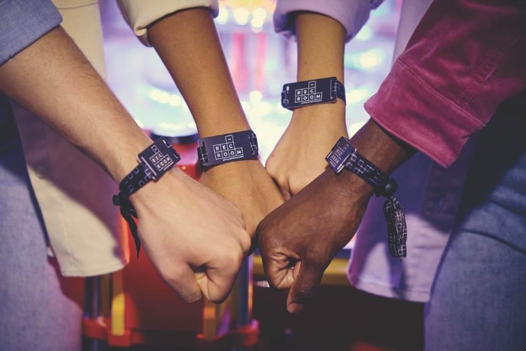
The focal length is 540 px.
<question>Compared to 40 millimeters, is the rfid wristband near (380,187) wider? True or false?</question>
<answer>False</answer>
